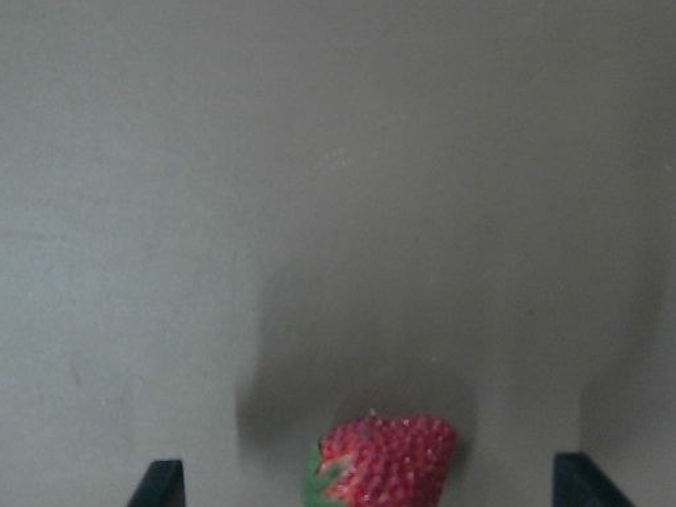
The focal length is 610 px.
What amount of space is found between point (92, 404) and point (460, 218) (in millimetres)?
107

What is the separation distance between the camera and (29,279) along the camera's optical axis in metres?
0.153

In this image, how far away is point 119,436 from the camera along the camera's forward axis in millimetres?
161

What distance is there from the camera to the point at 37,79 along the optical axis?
0.471 feet

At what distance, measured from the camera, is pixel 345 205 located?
5.84 inches

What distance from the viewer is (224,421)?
0.526 feet

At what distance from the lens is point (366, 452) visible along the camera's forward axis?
0.450 ft

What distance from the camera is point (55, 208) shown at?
15.0 centimetres

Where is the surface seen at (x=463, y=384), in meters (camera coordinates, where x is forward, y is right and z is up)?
(0.157, 0.032, -0.034)

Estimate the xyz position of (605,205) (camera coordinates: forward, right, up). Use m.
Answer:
(0.147, 0.064, 0.012)

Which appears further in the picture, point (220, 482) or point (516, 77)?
point (220, 482)

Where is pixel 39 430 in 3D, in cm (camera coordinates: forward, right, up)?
(16.2, -8.0, -4.8)

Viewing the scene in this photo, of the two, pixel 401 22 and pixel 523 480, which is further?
pixel 523 480

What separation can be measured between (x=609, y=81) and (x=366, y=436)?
0.099m

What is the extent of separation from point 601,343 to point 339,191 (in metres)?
0.076

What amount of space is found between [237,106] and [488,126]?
0.059 m

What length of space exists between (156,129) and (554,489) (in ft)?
0.423

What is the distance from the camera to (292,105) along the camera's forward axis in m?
0.144

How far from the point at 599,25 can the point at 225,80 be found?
3.40 inches

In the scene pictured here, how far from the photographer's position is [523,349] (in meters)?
0.155

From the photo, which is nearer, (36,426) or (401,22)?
(401,22)
